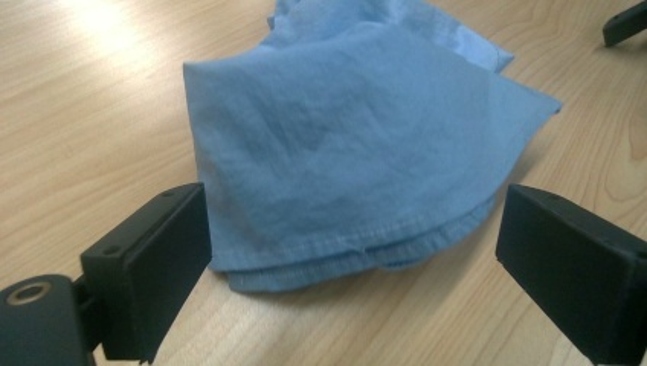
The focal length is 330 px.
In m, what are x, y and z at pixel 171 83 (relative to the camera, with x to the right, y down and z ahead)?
(-0.113, -0.075, 0.245)

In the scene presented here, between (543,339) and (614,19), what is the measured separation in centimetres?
26.9

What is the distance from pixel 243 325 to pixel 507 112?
0.581 ft

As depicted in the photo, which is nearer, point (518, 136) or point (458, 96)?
point (458, 96)

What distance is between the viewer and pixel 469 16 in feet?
0.994

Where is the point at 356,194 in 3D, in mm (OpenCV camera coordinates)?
(14, 5, 139)

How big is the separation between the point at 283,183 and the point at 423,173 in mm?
60

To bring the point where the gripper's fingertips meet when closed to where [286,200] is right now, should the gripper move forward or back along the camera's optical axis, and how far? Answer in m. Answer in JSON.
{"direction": "forward", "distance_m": 0.030}

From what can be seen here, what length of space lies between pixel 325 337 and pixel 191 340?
0.205 ft

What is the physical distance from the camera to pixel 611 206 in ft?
0.644

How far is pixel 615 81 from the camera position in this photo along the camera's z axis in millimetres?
259

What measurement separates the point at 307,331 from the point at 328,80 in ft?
0.378

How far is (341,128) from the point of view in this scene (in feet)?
0.458

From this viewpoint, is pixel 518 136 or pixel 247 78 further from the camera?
pixel 518 136

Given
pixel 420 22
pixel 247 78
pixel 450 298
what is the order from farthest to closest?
pixel 420 22, pixel 450 298, pixel 247 78

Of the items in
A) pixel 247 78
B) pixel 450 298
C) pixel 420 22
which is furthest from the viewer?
pixel 420 22

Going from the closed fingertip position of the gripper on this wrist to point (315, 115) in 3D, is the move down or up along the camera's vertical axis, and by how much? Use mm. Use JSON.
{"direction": "up", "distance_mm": 36}

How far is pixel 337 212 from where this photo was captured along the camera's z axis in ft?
0.459

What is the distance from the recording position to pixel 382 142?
0.456 feet

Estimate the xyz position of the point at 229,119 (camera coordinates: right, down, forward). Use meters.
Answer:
(-0.042, -0.028, 0.147)

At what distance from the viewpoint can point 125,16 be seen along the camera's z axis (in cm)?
29.1

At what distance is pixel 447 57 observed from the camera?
15.8 centimetres

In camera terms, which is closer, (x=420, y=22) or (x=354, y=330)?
(x=354, y=330)

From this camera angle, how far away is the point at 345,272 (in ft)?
0.478

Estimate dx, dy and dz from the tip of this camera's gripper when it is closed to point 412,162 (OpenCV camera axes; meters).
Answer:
(0.028, -0.016, 0.026)

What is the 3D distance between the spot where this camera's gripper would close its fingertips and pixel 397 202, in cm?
3.2

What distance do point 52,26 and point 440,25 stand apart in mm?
315
